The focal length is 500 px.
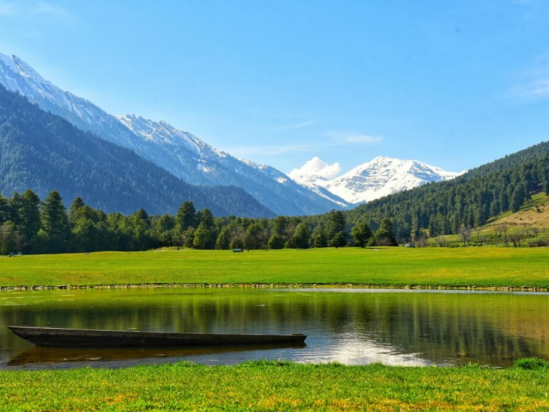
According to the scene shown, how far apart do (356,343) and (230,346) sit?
353 inches

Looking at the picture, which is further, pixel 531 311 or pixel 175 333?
pixel 531 311

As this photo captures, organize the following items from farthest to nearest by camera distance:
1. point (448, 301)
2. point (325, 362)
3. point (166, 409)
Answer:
point (448, 301) → point (325, 362) → point (166, 409)

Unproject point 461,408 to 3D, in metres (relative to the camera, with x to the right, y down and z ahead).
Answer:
(6.37, 6.92, 17.23)

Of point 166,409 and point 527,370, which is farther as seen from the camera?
point 527,370

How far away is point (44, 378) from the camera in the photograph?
23.8 m

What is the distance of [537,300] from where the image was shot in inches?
2290

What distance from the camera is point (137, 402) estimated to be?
722 inches

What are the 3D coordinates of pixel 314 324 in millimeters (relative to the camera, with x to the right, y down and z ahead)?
(3464, 10263, 43701)

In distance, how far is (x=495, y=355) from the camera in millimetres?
31235

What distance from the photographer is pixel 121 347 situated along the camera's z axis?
34.9 meters

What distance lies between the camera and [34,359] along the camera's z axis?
103ft

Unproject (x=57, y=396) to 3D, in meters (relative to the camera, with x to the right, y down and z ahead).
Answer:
(-8.50, 7.45, 19.71)

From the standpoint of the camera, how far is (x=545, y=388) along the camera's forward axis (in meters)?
20.1

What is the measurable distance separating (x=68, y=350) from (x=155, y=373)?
1296 cm

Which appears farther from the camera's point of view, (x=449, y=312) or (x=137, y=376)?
(x=449, y=312)

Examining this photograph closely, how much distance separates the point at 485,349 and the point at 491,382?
481 inches

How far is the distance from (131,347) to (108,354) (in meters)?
2.04

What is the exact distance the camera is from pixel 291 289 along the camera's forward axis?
3010 inches

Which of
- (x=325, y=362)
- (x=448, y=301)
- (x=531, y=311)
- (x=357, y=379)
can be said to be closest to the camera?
(x=357, y=379)

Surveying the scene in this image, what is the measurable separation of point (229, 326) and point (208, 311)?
947cm

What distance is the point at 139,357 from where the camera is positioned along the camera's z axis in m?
32.0

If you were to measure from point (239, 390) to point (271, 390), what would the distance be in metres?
1.31
